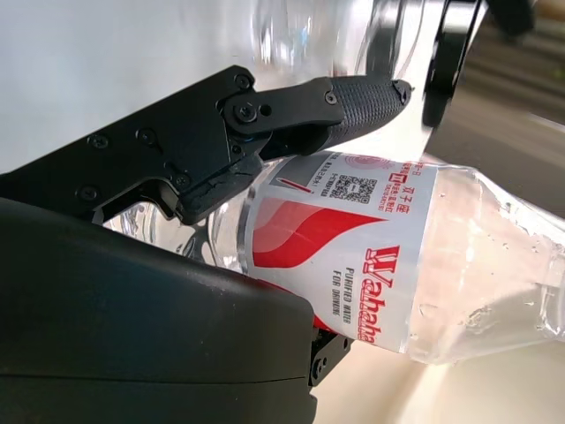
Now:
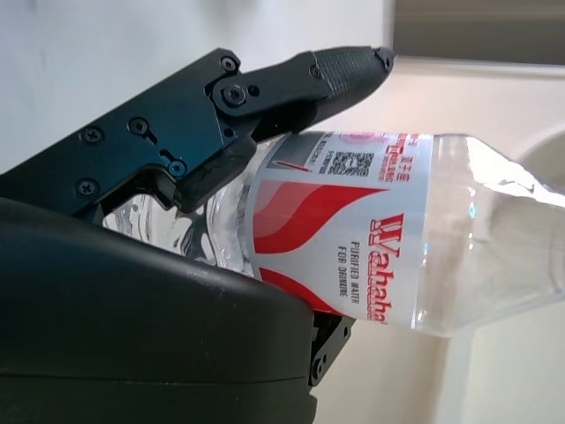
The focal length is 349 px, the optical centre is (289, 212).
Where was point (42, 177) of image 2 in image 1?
on the gripper
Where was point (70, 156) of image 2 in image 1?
on the gripper
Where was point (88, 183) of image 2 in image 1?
on the gripper
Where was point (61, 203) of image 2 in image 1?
on the gripper
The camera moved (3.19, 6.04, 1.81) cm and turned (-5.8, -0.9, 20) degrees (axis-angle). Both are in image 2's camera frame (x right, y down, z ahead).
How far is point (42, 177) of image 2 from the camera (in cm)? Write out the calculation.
Same point in image 1: it moves with the camera, so can't triangulate
Depth by eye ≈ 6.5 cm
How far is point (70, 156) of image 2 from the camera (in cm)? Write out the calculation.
Same point in image 1: it moves with the camera, so can't triangulate
Depth by eye ≈ 6.8 cm
